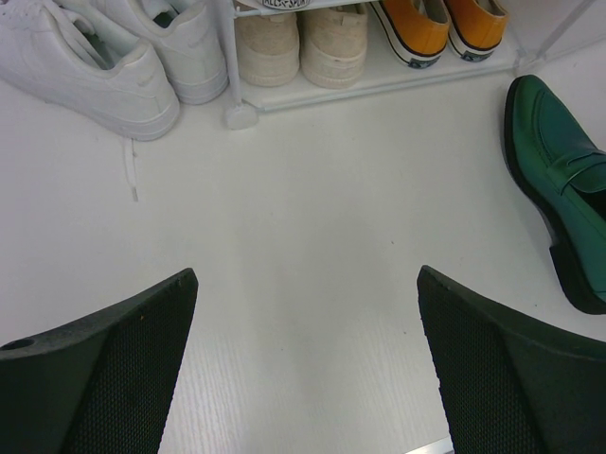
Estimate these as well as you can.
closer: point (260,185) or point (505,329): point (505,329)
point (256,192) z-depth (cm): 42
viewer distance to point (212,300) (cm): 38
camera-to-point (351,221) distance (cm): 43
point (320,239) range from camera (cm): 42
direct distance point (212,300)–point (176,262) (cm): 6
